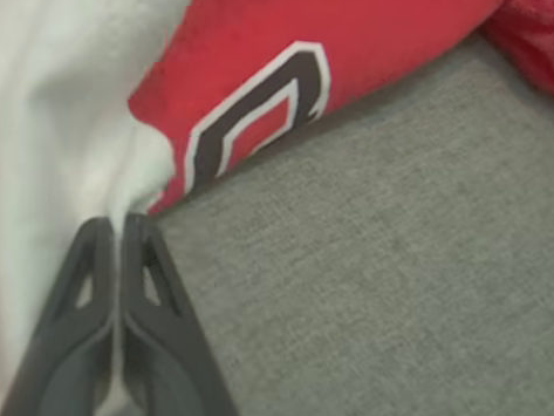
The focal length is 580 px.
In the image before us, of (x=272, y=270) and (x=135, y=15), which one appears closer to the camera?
(x=135, y=15)

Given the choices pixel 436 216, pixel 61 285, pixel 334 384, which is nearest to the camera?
pixel 61 285

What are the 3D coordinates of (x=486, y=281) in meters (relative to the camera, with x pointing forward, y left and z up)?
(0.154, -0.047, -0.017)

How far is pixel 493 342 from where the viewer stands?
146 millimetres

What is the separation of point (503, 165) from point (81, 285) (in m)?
0.13

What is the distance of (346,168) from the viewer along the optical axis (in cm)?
15.4

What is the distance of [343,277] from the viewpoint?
0.14 m

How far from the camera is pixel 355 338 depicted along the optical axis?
131mm

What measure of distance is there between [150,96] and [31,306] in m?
0.05

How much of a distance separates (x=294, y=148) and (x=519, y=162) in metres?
0.07

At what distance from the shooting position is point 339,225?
0.14 meters

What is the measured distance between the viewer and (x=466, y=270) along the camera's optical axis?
0.15m

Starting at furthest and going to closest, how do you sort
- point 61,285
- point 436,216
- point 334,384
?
point 436,216 → point 334,384 → point 61,285

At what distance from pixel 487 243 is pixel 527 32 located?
0.07 metres

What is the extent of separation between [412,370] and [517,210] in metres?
0.06

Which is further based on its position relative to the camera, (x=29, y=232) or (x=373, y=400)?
(x=373, y=400)

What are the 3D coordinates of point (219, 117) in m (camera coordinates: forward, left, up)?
(0.123, 0.012, 0.019)

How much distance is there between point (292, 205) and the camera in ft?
0.46

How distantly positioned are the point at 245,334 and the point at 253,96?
0.05 m

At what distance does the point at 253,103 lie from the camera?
0.422 ft

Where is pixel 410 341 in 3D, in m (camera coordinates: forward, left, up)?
(0.136, -0.027, -0.029)

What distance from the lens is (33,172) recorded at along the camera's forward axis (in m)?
0.09

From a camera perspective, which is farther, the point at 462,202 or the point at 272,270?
the point at 462,202
